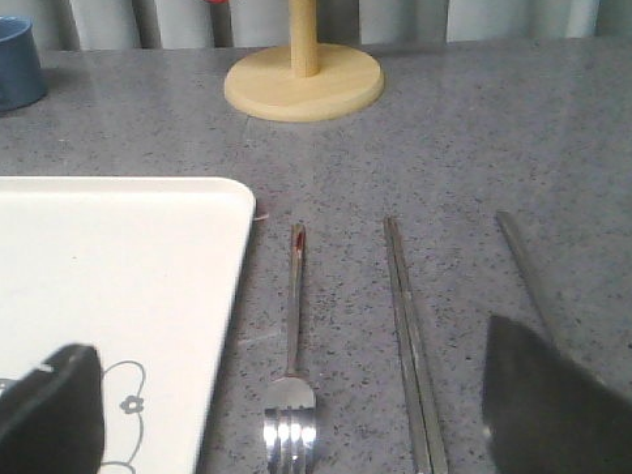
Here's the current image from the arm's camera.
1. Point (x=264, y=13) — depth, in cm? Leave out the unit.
67.5
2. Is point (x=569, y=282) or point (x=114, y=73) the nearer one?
point (x=569, y=282)
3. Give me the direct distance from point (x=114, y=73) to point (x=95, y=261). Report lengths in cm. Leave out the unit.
30.0
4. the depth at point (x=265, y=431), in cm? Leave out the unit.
29.6
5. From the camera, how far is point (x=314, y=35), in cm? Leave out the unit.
57.7
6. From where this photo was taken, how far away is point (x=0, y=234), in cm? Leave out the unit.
42.7
